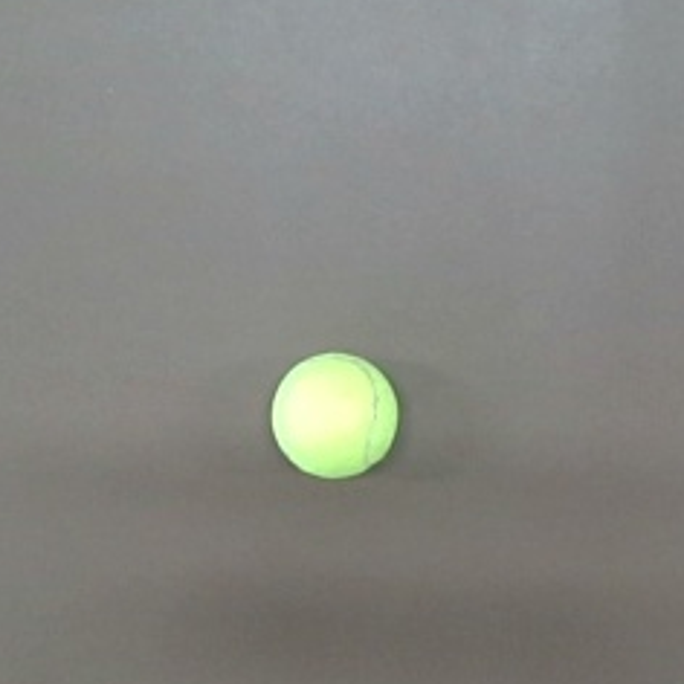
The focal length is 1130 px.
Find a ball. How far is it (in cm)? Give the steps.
Pixel: (337, 413)
Edge pixels: (270, 415), (398, 415)
Size in pixels = 398 − 270 = 128 px
Physical size ≈ 6.6 cm
Depth = focal length × physical size ÷ size in pixels = 1130 × 6.6 ÷ 128 = 58.3 cm
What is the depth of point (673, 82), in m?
0.596
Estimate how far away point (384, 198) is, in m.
0.611
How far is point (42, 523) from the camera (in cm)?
64.6
